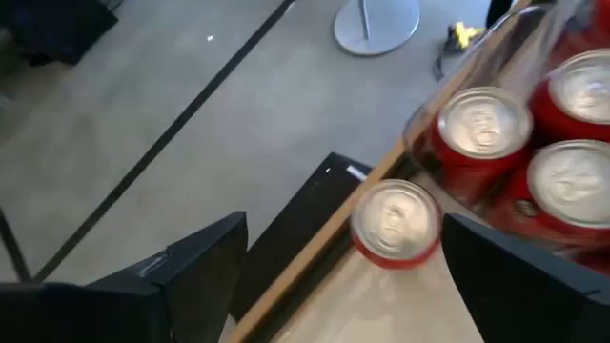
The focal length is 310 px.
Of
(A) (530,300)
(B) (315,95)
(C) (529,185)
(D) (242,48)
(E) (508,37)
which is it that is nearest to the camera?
(A) (530,300)

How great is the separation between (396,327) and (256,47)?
5.422 ft

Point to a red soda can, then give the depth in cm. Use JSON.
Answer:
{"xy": [396, 221], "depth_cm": 20.6}

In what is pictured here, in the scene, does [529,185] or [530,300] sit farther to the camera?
[529,185]

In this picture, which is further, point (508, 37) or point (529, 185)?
point (508, 37)

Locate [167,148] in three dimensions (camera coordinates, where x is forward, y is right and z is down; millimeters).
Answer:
(1614, -737, -141)

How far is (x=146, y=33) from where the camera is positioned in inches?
78.87

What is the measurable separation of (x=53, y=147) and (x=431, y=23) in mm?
2267

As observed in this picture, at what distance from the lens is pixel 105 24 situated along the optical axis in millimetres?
2131

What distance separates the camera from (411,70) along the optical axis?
1.355m

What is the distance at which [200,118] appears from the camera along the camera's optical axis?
1611 mm

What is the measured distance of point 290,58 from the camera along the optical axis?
1576 millimetres

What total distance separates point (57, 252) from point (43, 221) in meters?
0.253

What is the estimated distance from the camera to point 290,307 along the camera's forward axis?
31.6cm

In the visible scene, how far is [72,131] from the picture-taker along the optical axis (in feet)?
6.228

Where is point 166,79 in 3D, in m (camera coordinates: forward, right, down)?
(1.795, -0.827, -0.558)

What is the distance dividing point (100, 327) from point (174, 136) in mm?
1732

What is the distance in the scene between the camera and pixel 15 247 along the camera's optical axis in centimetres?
171.0
